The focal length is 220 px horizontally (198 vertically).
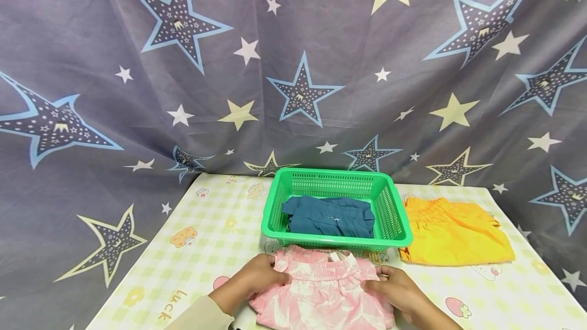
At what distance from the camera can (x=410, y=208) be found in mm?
670

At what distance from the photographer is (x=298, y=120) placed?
60.5 centimetres

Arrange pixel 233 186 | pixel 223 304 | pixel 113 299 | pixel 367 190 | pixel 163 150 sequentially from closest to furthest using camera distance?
pixel 223 304
pixel 113 299
pixel 163 150
pixel 367 190
pixel 233 186

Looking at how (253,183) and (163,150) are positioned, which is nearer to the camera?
(163,150)

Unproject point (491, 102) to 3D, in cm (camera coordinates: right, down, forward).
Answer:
(47.1, -17.0, 55.0)

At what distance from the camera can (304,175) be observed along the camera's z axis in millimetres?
717

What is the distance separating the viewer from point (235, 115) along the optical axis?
0.62 metres

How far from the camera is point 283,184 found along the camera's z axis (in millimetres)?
691

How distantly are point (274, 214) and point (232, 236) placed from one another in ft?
0.46

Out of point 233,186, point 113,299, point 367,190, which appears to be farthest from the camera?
point 233,186

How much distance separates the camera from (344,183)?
2.344ft

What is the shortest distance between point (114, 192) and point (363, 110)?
62.0 centimetres

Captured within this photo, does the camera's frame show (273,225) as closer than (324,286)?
No

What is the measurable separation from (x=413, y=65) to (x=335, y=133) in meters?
0.25

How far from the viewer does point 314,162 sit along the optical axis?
74.8 centimetres

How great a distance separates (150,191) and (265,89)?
1.422 feet

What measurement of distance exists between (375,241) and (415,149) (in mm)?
373

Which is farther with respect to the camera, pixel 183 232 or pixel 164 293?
pixel 183 232

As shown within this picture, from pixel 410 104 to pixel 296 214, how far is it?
0.43 m

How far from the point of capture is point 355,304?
450 mm

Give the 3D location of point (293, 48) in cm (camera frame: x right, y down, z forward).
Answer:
(-1.5, -28.5, 49.1)

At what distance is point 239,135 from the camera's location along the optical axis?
0.69 meters

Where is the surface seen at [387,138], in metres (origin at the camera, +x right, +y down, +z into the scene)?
(0.277, -0.097, 0.717)
